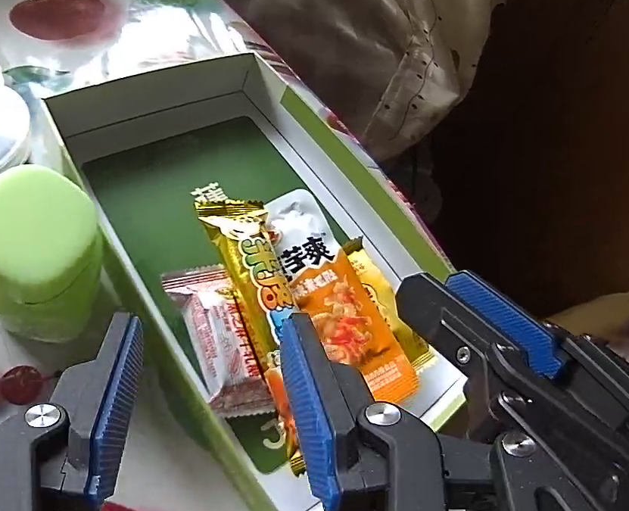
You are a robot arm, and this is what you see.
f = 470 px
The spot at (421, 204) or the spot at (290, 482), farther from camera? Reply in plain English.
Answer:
My answer is the spot at (421, 204).
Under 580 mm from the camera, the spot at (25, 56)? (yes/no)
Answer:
yes
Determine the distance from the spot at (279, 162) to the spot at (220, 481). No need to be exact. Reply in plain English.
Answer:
It's about 189 mm.
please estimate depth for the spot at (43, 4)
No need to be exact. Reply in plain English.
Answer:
I'd estimate 300 mm.
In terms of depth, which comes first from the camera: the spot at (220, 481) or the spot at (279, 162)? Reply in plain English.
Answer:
The spot at (220, 481) is closer.
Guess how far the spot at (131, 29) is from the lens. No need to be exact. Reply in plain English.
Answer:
Roughly 316 mm.
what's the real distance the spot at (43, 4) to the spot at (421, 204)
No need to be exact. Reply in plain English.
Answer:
The distance is about 681 mm.
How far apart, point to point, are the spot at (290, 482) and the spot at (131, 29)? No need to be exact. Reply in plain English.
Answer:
It's about 334 mm.
